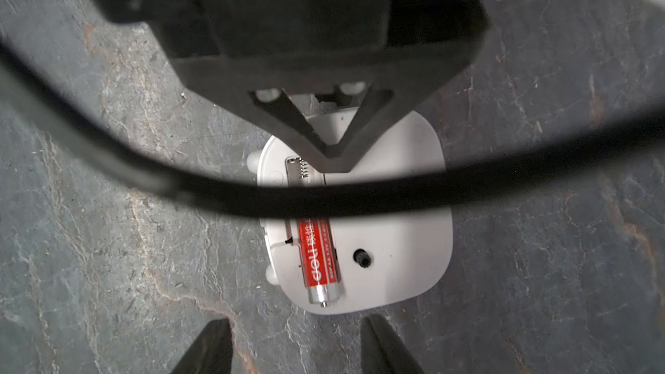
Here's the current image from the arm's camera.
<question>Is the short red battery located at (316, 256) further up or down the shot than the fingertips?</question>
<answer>up</answer>
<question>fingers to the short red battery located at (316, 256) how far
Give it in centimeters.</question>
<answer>~4.5 cm</answer>
